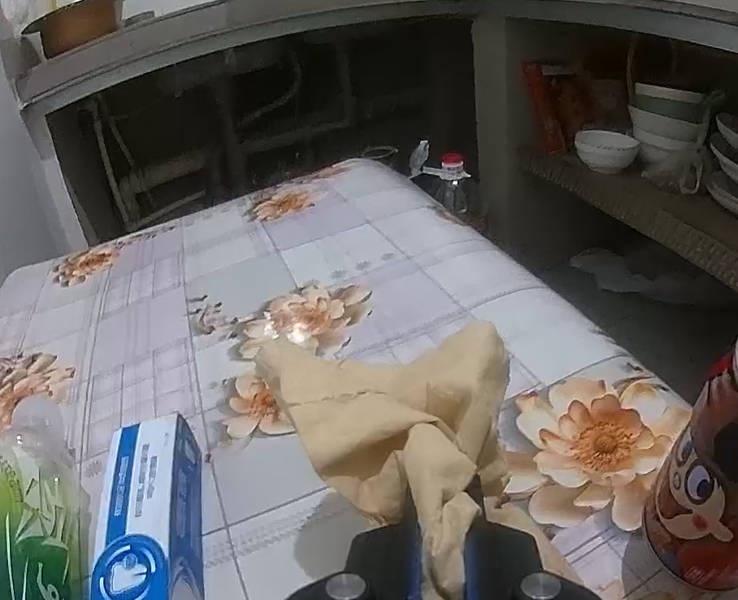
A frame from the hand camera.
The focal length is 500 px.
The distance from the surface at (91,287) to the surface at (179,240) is 122 mm.
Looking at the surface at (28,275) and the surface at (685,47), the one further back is the surface at (685,47).
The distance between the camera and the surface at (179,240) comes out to 578 mm.
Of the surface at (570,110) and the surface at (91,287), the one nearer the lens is the surface at (91,287).
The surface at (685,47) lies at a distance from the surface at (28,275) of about 1427 mm.
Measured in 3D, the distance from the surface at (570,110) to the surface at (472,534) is 1050 mm.
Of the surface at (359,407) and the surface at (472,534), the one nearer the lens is the surface at (472,534).
